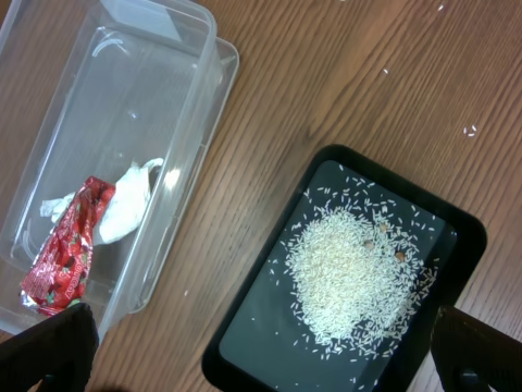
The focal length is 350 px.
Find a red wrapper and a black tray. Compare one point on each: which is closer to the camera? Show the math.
Red wrapper: at (53, 284), depth: about 32.5 cm
Black tray: at (255, 360), depth: about 38.2 cm
Depths: 32.5 < 38.2
Closer to the camera: red wrapper
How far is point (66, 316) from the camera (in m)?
0.08
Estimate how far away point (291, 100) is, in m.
0.39
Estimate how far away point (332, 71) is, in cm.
39.0
